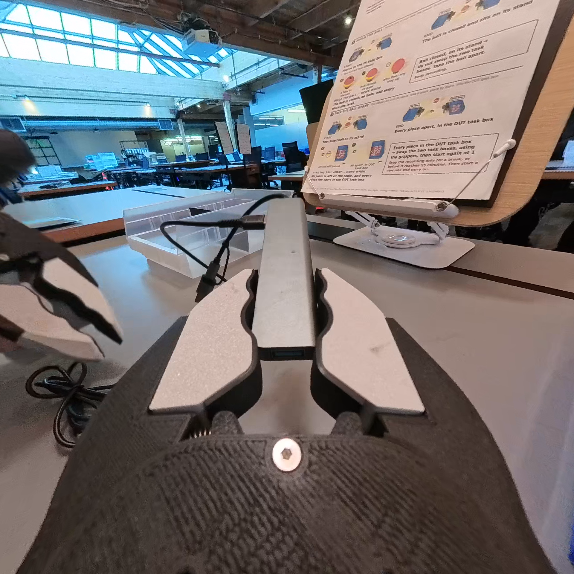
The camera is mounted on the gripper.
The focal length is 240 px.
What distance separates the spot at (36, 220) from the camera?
about 694mm
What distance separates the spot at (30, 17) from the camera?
about 3991mm
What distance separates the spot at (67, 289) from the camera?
about 210mm
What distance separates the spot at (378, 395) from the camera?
about 66mm
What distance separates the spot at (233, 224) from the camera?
about 182mm
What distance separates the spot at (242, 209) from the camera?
about 438mm
